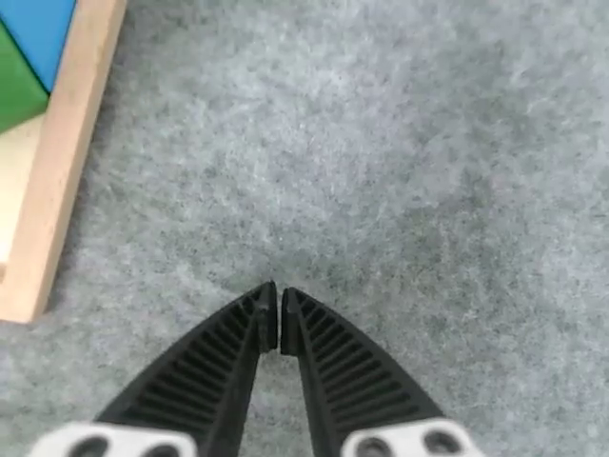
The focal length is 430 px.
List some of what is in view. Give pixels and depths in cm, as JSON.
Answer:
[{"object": "carpet", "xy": [428, 144], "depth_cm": 13.8}]

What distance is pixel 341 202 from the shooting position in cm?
13.4

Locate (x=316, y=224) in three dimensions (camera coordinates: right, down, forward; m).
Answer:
(0.001, -0.002, 0.132)

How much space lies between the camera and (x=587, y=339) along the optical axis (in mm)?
150

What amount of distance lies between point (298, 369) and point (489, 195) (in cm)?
8.3

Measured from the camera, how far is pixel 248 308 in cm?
11.4

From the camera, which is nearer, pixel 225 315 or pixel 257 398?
pixel 225 315

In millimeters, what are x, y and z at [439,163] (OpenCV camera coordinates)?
(40, -21, 138)

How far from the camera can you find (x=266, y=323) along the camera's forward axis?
0.11 metres

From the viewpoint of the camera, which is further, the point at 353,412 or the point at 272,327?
the point at 272,327

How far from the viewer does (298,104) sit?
131 millimetres

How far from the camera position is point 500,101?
141 mm

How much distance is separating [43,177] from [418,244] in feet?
0.35

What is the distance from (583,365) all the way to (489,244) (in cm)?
5.6

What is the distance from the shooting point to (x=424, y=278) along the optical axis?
13.8 cm

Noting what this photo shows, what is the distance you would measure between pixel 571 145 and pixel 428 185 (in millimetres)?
53

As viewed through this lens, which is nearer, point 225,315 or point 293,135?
point 225,315

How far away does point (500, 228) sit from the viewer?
0.14m
